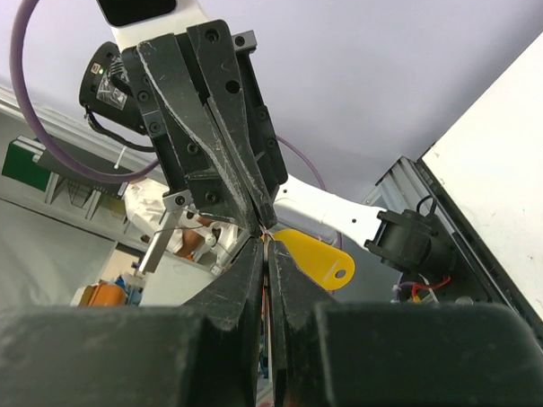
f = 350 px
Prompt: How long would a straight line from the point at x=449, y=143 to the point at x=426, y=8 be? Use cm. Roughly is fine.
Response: Estimated: 24 cm.

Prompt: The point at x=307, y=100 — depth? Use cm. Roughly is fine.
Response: Its depth is about 69 cm.

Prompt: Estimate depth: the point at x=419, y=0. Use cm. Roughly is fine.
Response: I'd say 59 cm.

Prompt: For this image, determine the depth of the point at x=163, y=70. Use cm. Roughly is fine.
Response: Around 18 cm.

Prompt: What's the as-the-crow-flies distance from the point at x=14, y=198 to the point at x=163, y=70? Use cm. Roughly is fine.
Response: Looks like 333 cm.

